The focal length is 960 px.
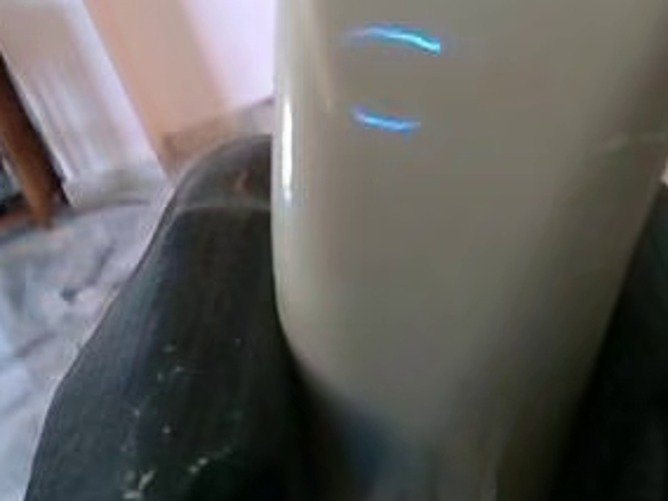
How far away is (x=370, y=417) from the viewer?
6.7 cm

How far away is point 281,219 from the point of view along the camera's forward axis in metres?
0.062

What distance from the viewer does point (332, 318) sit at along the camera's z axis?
0.063 m

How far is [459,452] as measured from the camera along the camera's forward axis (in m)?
0.069

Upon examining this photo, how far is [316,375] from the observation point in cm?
6.6

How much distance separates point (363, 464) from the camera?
70 millimetres

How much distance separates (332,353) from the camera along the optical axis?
6.5cm

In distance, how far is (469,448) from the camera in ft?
0.226
